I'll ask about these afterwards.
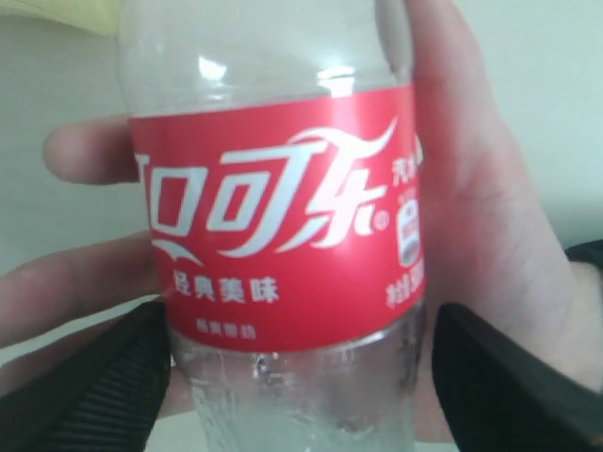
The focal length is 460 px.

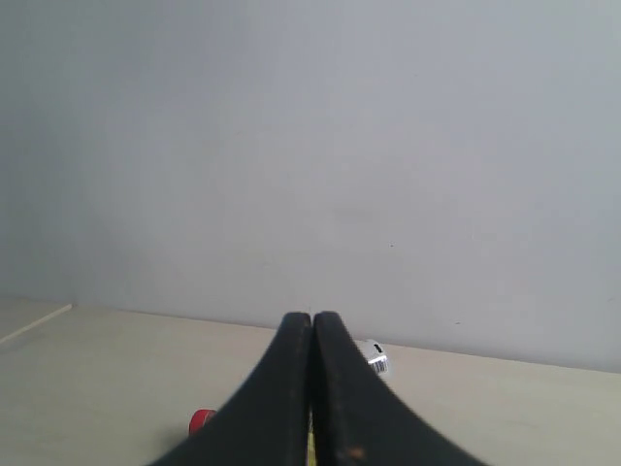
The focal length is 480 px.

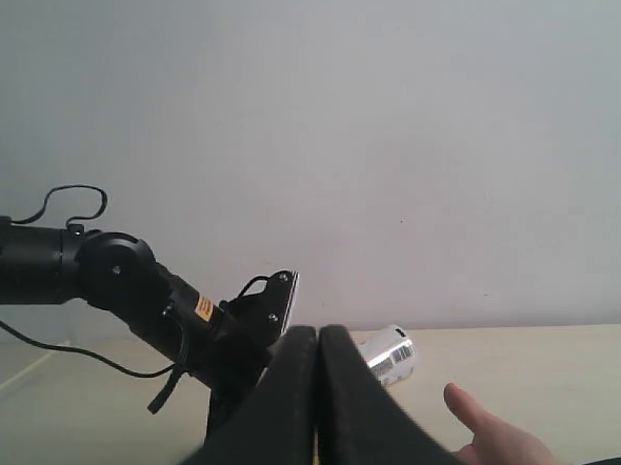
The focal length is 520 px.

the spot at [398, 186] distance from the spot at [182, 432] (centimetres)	43
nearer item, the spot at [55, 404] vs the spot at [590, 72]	spot at [590, 72]
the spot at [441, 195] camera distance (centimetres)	70
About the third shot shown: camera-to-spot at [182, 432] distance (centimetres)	68
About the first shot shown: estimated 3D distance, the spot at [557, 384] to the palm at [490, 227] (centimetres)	4
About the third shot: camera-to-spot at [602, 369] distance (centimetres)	59
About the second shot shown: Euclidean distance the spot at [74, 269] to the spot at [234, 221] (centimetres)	44
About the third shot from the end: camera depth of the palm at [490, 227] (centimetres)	11
